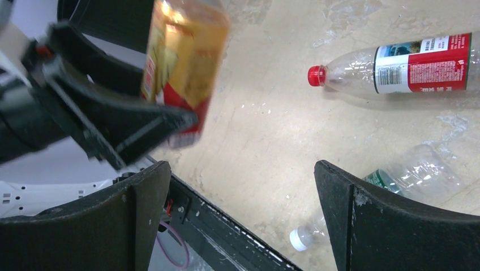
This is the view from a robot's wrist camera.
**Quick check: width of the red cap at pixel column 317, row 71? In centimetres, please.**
2.7 centimetres

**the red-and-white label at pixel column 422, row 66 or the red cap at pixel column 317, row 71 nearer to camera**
the red-and-white label

